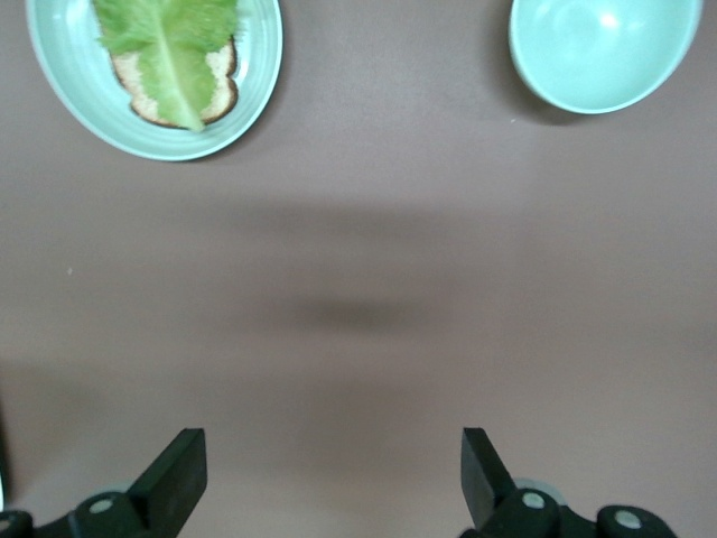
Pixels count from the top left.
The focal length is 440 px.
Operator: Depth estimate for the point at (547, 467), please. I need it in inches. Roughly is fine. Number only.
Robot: 19
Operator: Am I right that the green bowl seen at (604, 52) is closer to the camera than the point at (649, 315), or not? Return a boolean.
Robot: true
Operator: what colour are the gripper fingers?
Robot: Black
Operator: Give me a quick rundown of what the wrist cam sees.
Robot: A smooth grey-brown surface with a plate holding bread and lettuce at the top left and an empty bowl at the top right. Two black gripper fingers come in from the bottom edge, with nothing between them.
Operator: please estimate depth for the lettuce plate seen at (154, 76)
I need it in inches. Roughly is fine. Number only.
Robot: 14
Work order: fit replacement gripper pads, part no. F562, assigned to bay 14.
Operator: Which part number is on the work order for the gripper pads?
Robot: F562
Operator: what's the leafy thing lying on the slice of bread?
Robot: It's a lettuce leaf.
